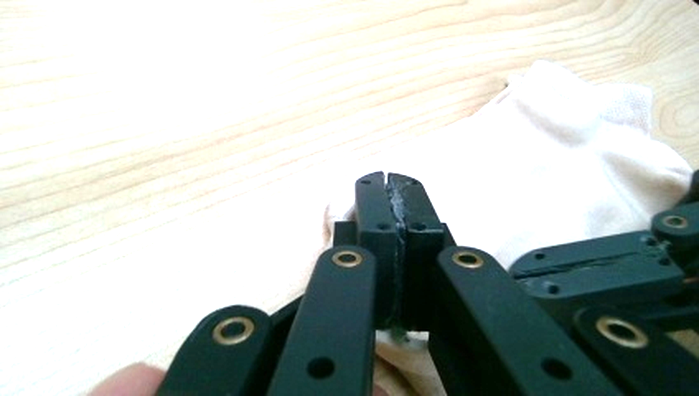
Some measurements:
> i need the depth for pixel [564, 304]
8.3 centimeters
